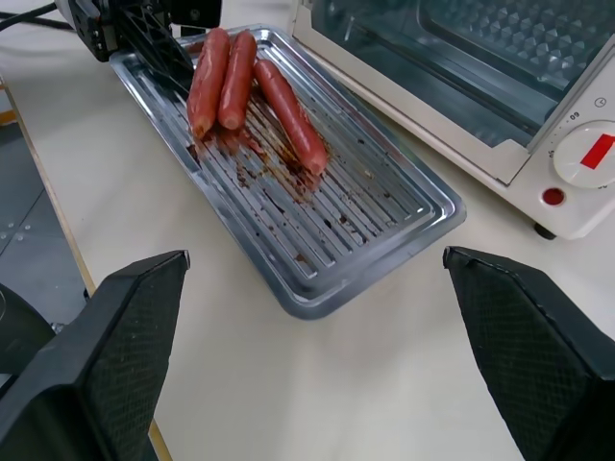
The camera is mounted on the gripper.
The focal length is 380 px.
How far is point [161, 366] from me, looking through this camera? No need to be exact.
8 cm
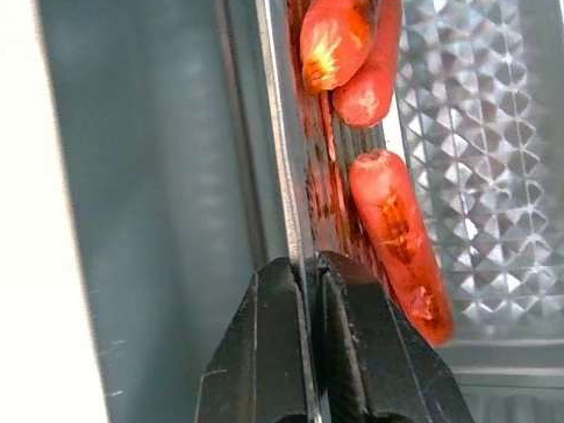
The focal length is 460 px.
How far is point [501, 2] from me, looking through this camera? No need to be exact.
22 cm
